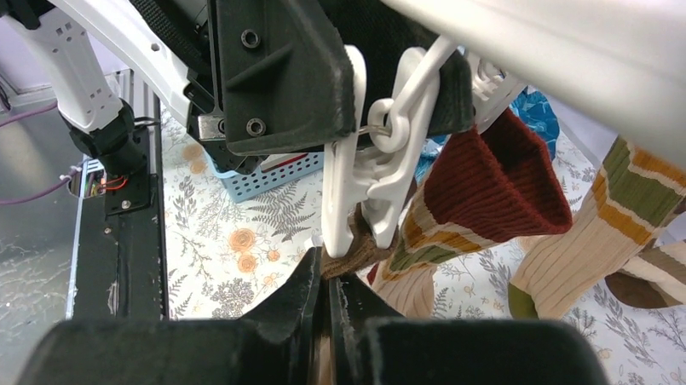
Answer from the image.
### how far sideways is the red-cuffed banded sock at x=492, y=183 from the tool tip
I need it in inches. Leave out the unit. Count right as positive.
2.5

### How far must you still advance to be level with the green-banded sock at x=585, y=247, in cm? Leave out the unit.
8.7

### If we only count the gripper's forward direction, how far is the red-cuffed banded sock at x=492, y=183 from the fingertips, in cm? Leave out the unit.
1.6

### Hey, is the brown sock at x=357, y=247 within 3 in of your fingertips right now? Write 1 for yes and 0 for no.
1

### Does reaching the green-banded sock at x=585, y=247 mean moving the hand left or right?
right

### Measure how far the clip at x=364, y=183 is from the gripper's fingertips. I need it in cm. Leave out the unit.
6.7

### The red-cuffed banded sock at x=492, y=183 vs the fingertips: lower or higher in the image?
higher

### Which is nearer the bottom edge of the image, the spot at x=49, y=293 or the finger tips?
the spot at x=49, y=293

